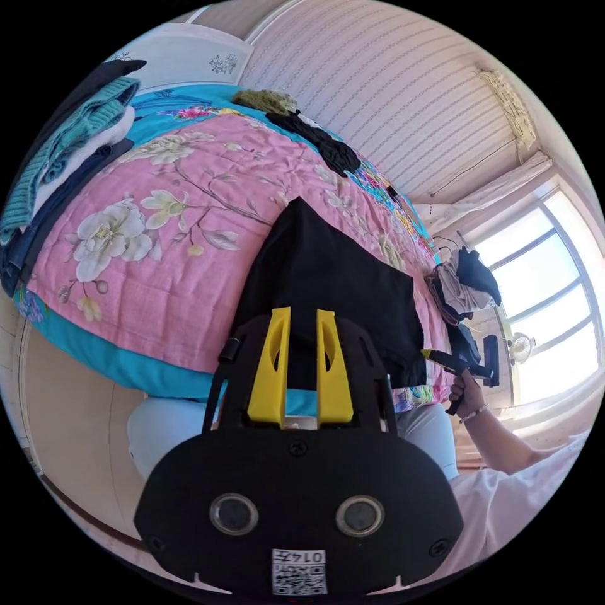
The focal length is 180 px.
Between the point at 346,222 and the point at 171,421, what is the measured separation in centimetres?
60.4

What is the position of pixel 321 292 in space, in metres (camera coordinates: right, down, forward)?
(0.027, -0.029, 0.301)

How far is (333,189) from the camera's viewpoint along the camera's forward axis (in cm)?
54.0

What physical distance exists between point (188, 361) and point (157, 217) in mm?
203

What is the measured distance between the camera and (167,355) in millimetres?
168

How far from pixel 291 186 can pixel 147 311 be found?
16.37 inches

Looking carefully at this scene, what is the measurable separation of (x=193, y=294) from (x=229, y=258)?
72 millimetres

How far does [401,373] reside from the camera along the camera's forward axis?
374 millimetres

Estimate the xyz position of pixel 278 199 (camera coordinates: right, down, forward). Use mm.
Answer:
(-56, -227, 326)

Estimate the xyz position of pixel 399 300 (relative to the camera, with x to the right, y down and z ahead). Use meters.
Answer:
(0.269, -0.024, 0.466)

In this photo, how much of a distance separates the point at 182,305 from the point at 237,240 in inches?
4.98

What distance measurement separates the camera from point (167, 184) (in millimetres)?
195

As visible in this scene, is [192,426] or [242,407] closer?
[242,407]

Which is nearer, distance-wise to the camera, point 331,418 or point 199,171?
point 331,418

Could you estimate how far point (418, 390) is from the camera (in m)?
0.432

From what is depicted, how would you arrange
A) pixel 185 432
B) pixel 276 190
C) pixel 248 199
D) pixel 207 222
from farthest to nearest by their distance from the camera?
pixel 276 190
pixel 248 199
pixel 207 222
pixel 185 432

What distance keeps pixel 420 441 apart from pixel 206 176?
0.834 m

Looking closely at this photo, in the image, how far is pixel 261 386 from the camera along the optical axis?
0.070 metres

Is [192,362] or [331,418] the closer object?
[331,418]

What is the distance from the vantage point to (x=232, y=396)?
0.064 meters

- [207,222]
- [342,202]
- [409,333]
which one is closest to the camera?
[207,222]

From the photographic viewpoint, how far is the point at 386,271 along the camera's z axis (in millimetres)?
487

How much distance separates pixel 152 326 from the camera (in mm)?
159
